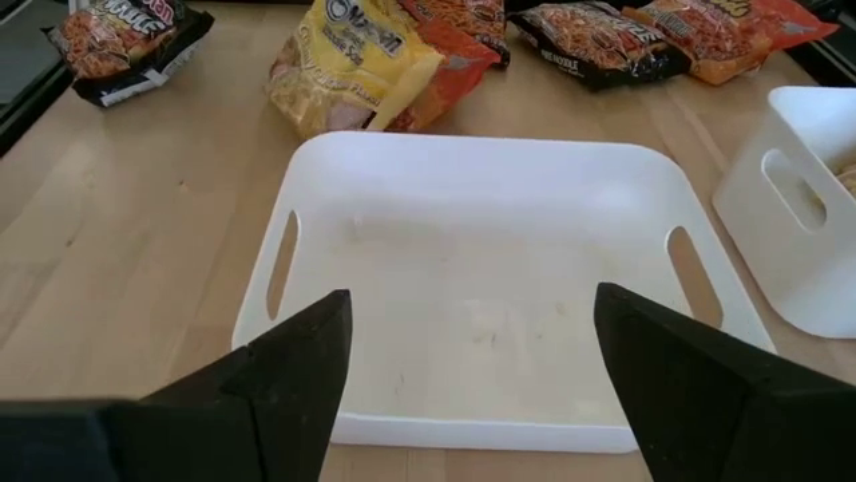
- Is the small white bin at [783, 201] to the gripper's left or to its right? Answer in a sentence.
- With the gripper as reference, the small white bin at [783, 201] sits to the right.
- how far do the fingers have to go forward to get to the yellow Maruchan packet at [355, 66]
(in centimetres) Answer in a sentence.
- Ignoring sideways offset, the yellow Maruchan packet at [355, 66] is ahead of the fingertips along the gripper's axis by 23.8 centimetres.
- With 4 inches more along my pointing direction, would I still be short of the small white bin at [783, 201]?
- yes
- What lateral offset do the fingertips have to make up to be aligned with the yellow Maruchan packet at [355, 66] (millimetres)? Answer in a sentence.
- The lateral shift required before the jaws line up with the yellow Maruchan packet at [355, 66] is 62 millimetres to the left.
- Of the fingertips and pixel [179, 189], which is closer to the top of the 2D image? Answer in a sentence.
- Pixel [179, 189] is closer to the top edge than the fingertips.
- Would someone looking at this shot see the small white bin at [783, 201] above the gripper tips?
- Yes.
